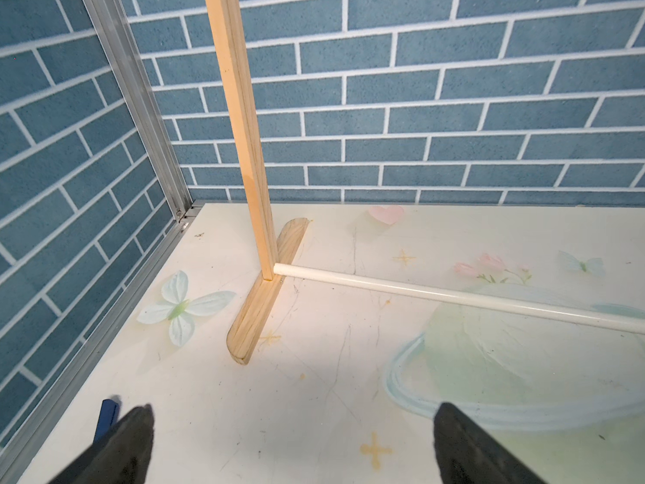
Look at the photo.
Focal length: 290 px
fingertip distance (the thin bottom bar at pixel x=628, y=324)	37 cm
